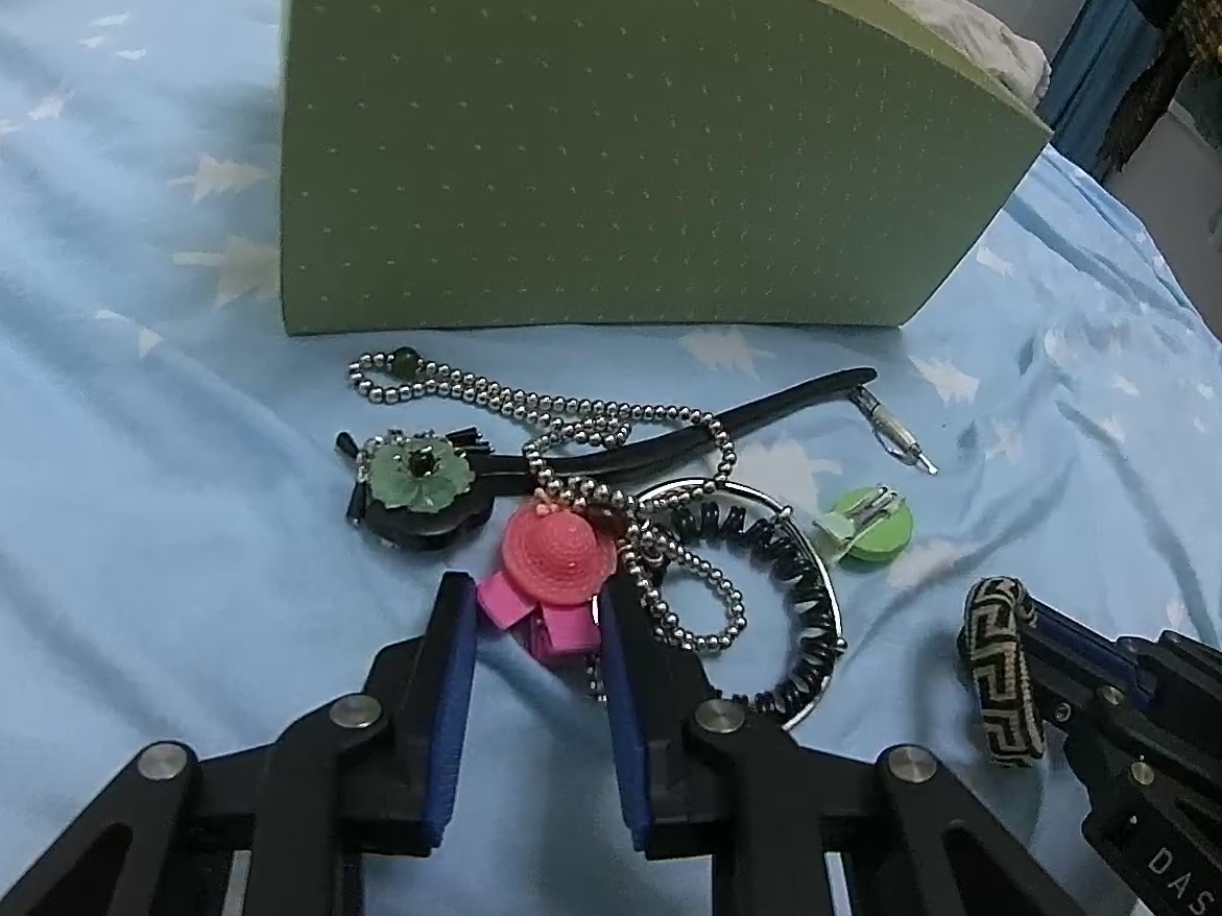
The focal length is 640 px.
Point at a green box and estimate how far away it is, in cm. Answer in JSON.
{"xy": [562, 96], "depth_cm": 11.8}
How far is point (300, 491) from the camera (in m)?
0.128
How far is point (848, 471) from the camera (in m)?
0.172
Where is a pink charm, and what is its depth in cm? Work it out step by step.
Position in the image: (556, 558)
Edges: (529, 636), (584, 517)
Span in the image = √((584 - 529)² + (636 - 517)²) = 131 px
Physical span ≈ 2.6 cm
Distance = focal length · physical span / span in the image = 640 · 2.6 / 131 = 12.7 cm
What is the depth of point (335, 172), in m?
0.118
